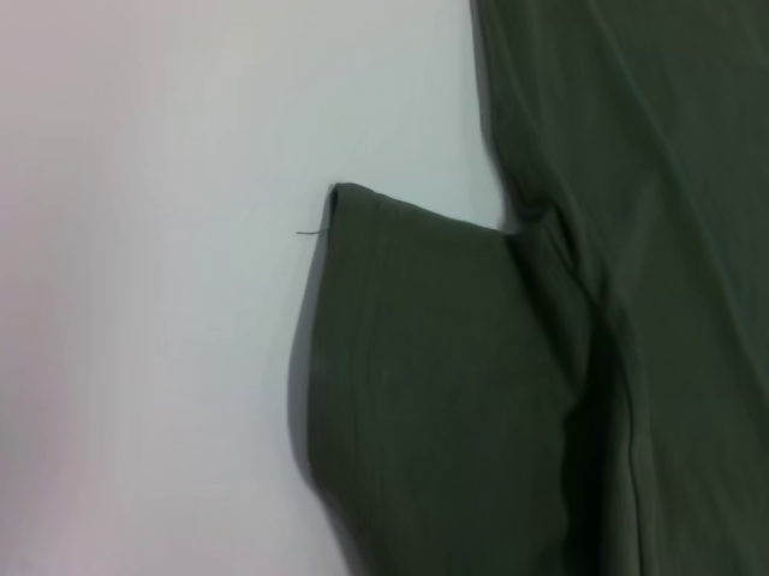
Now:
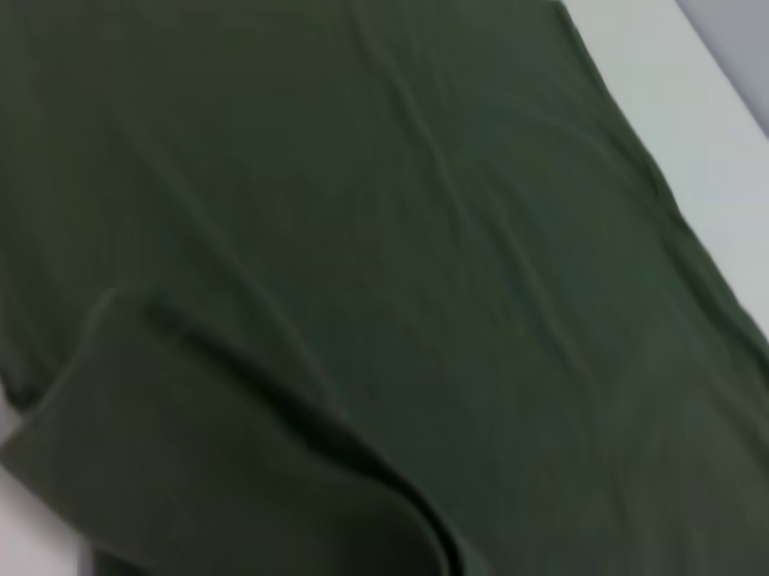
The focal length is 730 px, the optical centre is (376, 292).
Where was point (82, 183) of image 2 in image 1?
[551, 43]
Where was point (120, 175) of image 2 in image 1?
[577, 45]
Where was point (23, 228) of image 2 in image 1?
[512, 68]
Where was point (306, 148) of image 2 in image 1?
[713, 66]
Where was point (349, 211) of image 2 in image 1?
[743, 136]
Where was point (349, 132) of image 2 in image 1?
[746, 63]
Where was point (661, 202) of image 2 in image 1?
out of view
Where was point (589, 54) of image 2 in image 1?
out of view
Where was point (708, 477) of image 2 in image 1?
out of view
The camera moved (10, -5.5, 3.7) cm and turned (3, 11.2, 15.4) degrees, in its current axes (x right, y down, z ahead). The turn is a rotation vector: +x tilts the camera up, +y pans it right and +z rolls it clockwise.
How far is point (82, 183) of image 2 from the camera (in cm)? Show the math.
Same point in image 1: (551, 43)
Lens distortion: small
Corrected for the turn = (551, 43) rotated by (-3, -11.2, -15.4) degrees = (341, 71)
Disparity in x = 341 − 82 = 259 px
Pixels from centre = 341 − 376 = -35 px
Depth = (focal length × move right − pixels from centre × move ahead) ÷ disparity = (730 × 10 − (-35) × 3.7) ÷ 259 = (7300 − (-129.5)) ÷ 259 = 7429.5 ÷ 259 = 28.7 cm
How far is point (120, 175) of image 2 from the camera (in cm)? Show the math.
Same point in image 1: (577, 45)
Lens distortion: small
Corrected for the turn = (577, 45) rotated by (-3, -11.2, -15.4) degrees = (365, 68)
Disparity in x = 365 − 120 = 245 px
Pixels from centre = 365 − 376 = -11 px
Depth = (focal length × move right − pixels from centre × move ahead) ÷ disparity = (730 × 10 − (-11) × 3.7) ÷ 245 = (7300 − (-40.7)) ÷ 245 = 7340.7 ÷ 245 = 30.0 cm
